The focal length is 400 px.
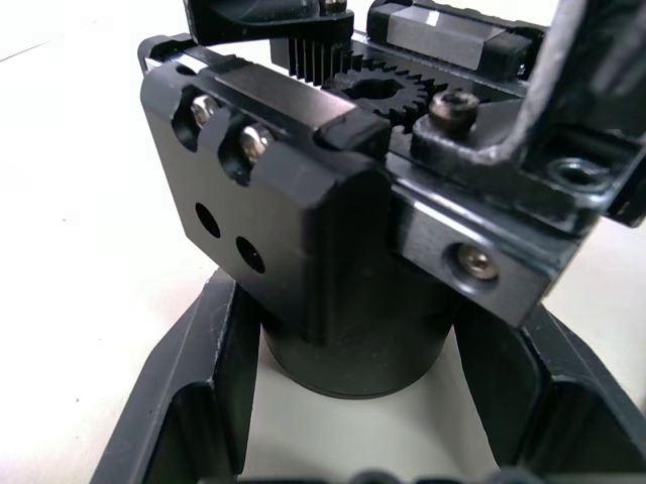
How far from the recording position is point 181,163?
0.199ft

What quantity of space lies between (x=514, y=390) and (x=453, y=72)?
54 mm

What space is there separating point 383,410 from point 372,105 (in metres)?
0.065

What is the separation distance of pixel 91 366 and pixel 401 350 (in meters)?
0.072

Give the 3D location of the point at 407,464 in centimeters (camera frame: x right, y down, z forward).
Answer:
(1.7, 4.6, 8.1)

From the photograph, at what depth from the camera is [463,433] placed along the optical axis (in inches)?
3.31

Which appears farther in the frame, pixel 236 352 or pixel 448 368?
pixel 448 368

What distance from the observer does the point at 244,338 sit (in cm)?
7.2

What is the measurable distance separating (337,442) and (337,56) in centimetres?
7.7

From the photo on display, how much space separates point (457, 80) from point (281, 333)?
5.7 centimetres

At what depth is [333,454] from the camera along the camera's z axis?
0.269 ft

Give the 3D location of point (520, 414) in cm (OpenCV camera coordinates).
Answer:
(3.2, 2.9, 6.4)

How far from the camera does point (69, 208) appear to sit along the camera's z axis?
12.8 cm

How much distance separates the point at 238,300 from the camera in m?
0.071

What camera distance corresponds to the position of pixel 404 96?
0.201ft

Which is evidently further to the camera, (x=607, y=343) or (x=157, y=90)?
(x=607, y=343)

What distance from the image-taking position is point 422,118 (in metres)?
0.055

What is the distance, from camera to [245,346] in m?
0.073

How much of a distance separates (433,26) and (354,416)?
78mm

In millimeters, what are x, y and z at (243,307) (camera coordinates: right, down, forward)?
(-14, 12, 72)
